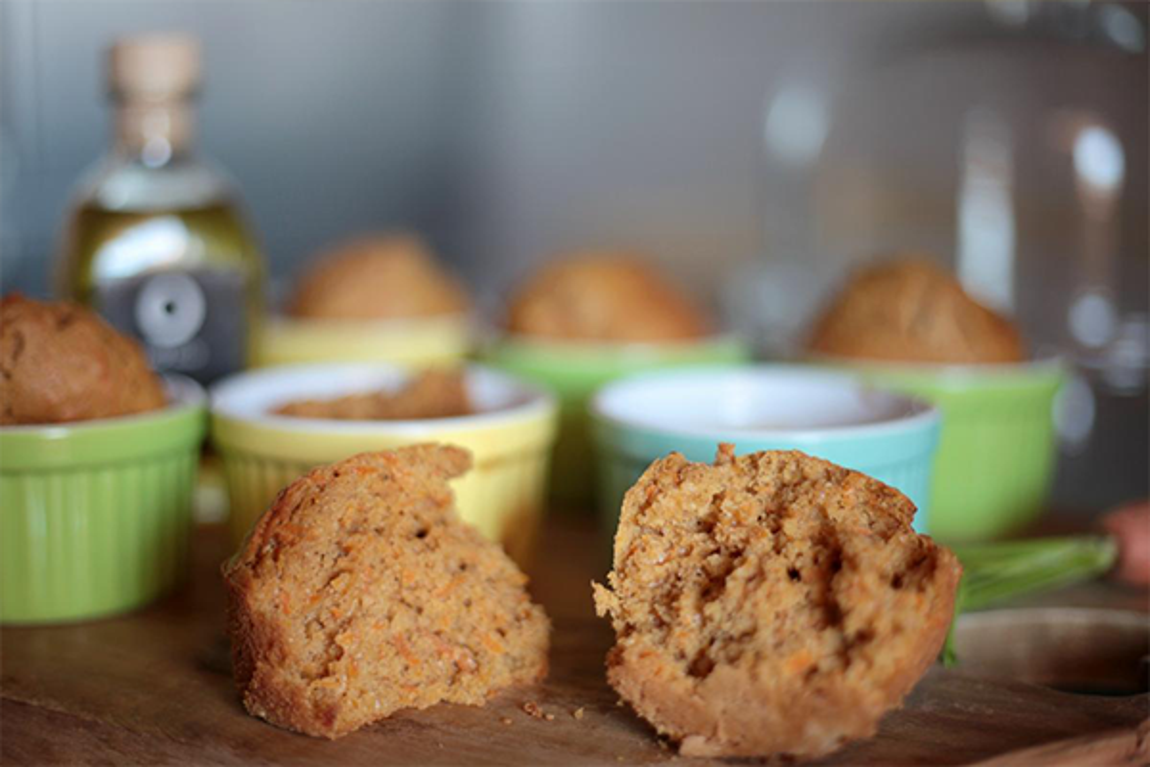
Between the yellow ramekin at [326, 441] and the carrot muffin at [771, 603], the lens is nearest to the carrot muffin.
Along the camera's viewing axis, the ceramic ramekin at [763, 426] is 22.2 inches out.
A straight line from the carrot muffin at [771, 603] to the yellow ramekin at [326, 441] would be 5.3 inches long.
